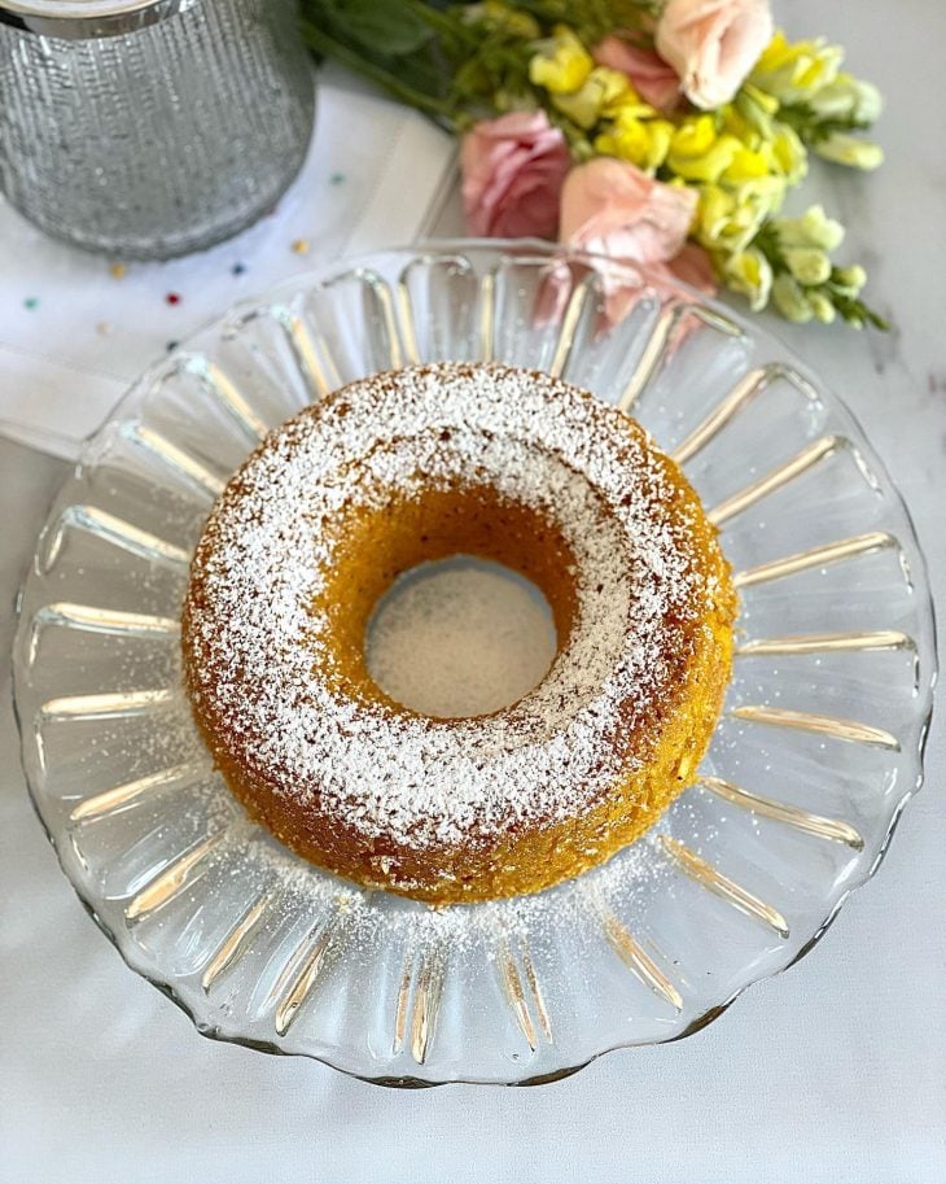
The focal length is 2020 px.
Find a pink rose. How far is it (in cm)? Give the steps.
Position in the image: (633, 228)
Endpoints: (572, 170), (713, 291)
Size in the image = sqrt((713 - 572)^2 + (291 - 170)^2) = 186 px
Real size: about 7.7 cm
Depth = focal length * real size / size in the image = 2020 * 7.7 / 186 = 83.6 cm
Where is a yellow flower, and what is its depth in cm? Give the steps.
Position in the image: (600, 99)
Endpoints: (555, 105), (636, 92)
Size in the image = sqrt((636 - 555)^2 + (105 - 92)^2) = 82 px
Real size: about 3.5 cm
Depth = focal length * real size / size in the image = 2020 * 3.5 / 82 = 86.2 cm
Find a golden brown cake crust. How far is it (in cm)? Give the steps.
Position in the image: (439, 507)
Endpoints: (187, 659), (731, 601)
Size in the image = sqrt((731 - 187)^2 + (659 - 601)^2) = 547 px
Real size: about 20.0 cm
Depth = focal length * real size / size in the image = 2020 * 20.0 / 547 = 73.9 cm
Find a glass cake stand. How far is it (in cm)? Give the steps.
Position in the image: (572, 935)
Endpoints: (27, 773), (928, 604)
Size in the image = sqrt((928 - 27)^2 + (773 - 604)^2) = 917 px
Real size: about 34.8 cm
Depth = focal length * real size / size in the image = 2020 * 34.8 / 917 = 76.7 cm
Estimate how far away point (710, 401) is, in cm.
82.0
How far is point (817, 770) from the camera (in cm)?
75.5
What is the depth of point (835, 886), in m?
0.728
